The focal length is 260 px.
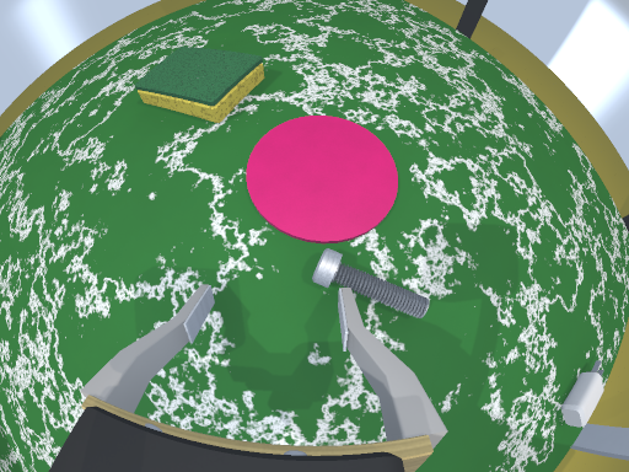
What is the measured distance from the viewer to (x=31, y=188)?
14.8 centimetres

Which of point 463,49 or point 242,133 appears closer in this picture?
point 242,133

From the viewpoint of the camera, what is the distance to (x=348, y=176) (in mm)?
155

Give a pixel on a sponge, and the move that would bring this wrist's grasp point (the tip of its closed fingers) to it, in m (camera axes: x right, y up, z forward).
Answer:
[202, 81], offset (-0.065, 0.147, 0.034)

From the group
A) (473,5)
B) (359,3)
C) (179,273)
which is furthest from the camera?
(473,5)

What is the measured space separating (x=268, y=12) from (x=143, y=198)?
306 mm

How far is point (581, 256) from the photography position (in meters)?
0.150

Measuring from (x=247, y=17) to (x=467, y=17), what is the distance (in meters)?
1.104

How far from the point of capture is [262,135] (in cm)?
16.9

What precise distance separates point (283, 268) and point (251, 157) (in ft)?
0.245

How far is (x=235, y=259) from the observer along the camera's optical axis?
13.7 cm

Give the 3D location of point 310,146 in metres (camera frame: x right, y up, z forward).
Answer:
(-0.003, 0.058, 0.162)

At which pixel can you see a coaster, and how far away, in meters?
(322, 178), 0.153 meters

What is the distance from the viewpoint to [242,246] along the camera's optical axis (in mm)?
140

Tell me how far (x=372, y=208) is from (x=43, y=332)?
0.262 meters

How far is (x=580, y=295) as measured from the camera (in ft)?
0.447

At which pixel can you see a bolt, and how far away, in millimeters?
(367, 285), 123 millimeters

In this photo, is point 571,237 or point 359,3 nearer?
point 571,237

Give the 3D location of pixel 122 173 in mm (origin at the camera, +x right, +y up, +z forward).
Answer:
(-148, 48, 155)

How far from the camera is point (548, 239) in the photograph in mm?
153
